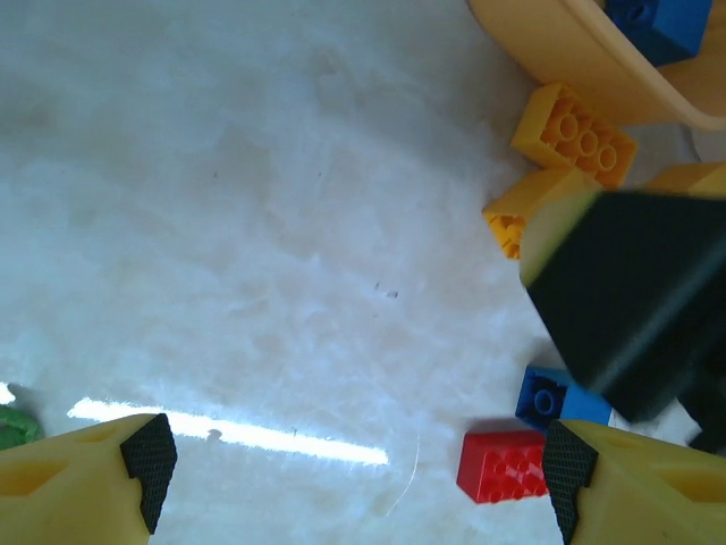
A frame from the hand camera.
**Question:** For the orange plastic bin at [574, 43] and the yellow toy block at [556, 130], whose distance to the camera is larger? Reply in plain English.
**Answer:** Of the two, the orange plastic bin at [574, 43] and the yellow toy block at [556, 130], the farther is the yellow toy block.

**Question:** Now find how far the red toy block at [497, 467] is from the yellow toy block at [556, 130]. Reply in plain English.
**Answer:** Going straight from the yellow toy block at [556, 130] to the red toy block at [497, 467] covers 0.178 meters.

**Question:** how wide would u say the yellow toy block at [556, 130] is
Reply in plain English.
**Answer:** The real width of the yellow toy block at [556, 130] is roughly 0.034 meters.

